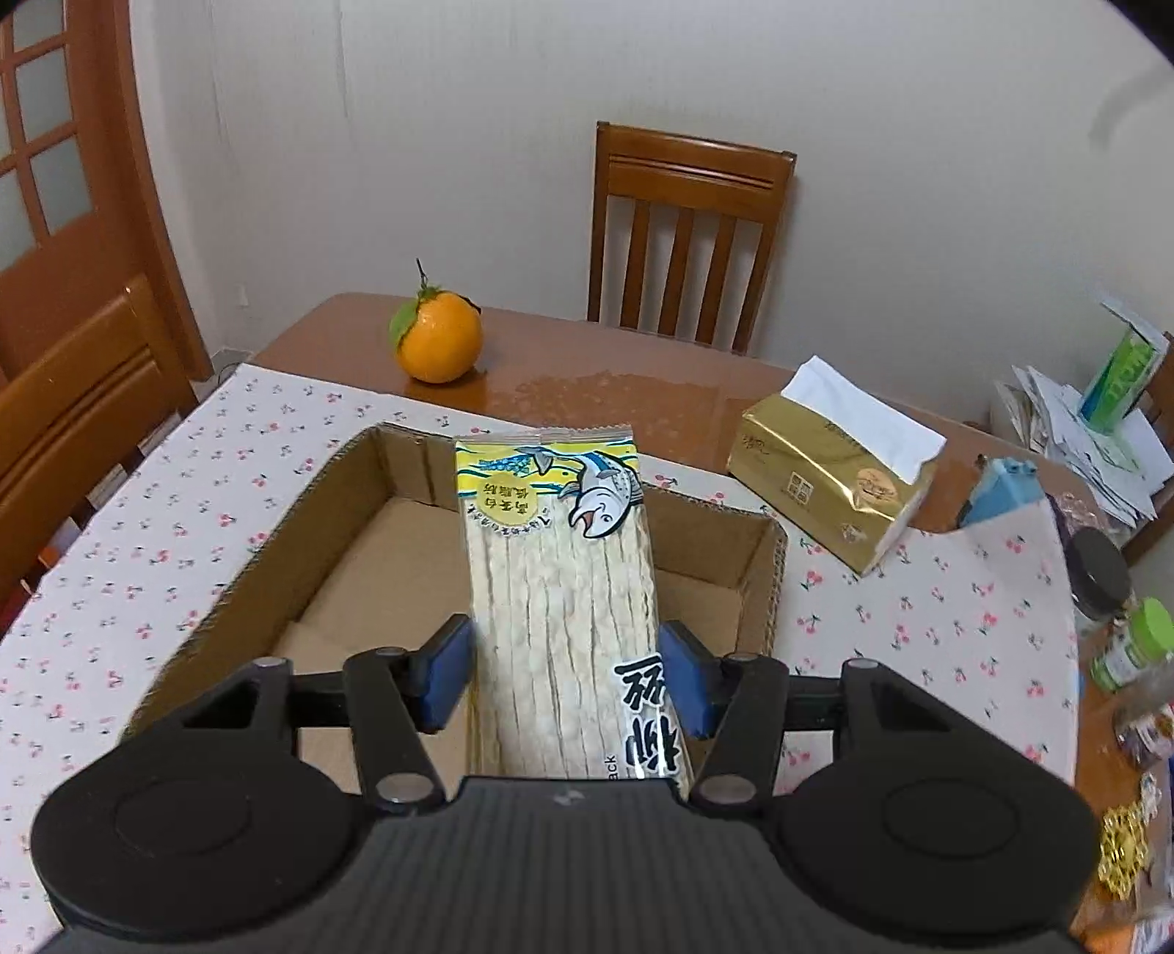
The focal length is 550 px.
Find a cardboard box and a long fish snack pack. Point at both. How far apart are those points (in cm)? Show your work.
Cardboard box: pixel (365, 564), depth ~ 31.8 cm
Long fish snack pack: pixel (569, 687), depth ~ 13.8 cm
Gap across the image ~ 12.5 cm
Depth gap = 31.8 - 13.8 = 18.0 cm
Straight-line distance = sqrt(gap across the image**2 + depth gap**2) = sqrt(12.5**2 + 18.0**2) = 21.9 cm
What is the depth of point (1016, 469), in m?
0.306
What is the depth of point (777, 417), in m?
0.356
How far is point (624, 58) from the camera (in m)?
0.782
